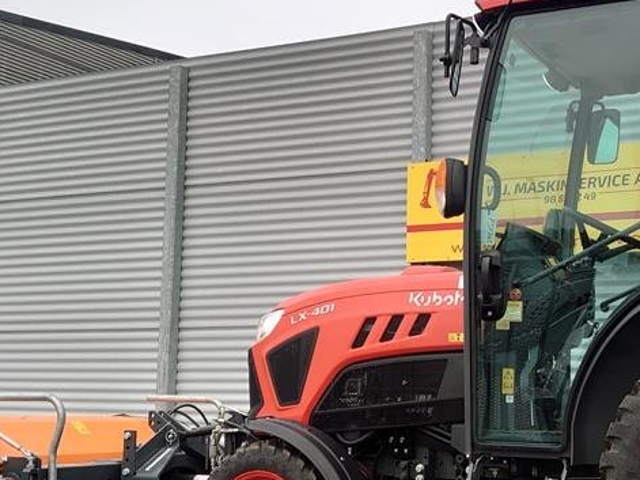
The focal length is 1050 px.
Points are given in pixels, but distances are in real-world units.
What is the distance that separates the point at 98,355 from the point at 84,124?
2479 millimetres

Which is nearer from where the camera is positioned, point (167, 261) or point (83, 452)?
point (83, 452)

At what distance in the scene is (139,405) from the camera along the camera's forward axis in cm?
1069

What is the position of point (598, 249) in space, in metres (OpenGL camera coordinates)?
(1.10, -0.04, -4.06)

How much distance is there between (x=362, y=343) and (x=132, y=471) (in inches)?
61.0

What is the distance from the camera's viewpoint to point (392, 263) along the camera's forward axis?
9.54 meters

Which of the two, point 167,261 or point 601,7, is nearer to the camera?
point 601,7

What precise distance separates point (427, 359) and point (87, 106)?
24.8 ft

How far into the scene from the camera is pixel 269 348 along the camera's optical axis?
540 cm

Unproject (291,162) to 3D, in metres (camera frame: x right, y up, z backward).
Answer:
(-0.26, 0.74, -10.22)

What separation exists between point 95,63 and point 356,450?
621 inches

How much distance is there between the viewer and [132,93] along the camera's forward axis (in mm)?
11220

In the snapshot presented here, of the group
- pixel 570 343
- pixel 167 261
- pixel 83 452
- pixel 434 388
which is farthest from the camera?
pixel 167 261

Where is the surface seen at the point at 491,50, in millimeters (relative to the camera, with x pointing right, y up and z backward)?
(726, 802, -4419)

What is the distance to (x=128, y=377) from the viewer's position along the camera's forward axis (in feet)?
35.6

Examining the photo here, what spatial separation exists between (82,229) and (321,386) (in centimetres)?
689

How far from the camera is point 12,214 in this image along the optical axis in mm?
12038

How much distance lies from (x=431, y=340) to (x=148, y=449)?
1.80m

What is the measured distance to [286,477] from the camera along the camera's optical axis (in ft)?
15.4

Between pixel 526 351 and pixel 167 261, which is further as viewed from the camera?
pixel 167 261

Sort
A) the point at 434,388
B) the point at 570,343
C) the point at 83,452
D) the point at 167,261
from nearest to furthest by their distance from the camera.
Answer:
the point at 570,343 < the point at 434,388 < the point at 83,452 < the point at 167,261

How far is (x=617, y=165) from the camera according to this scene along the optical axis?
4111mm

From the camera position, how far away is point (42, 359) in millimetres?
11523
